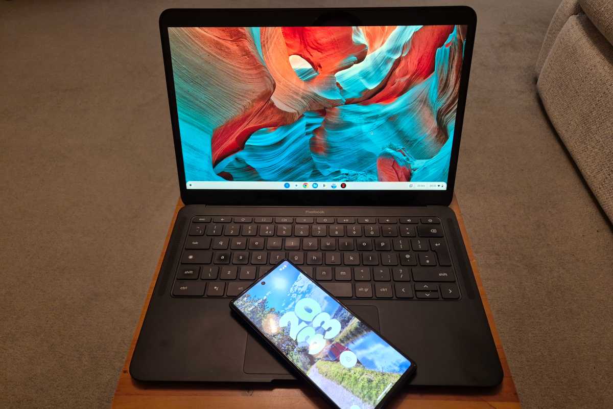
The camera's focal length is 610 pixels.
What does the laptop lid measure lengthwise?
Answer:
approx. 12.1 inches
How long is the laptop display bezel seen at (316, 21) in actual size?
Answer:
approx. 11.7 inches
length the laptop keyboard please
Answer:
approx. 10.9 inches
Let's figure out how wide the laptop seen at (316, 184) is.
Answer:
approx. 11.1 inches
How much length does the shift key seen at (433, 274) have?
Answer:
approx. 1.7 inches
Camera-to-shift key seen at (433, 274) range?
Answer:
approx. 24.3 inches
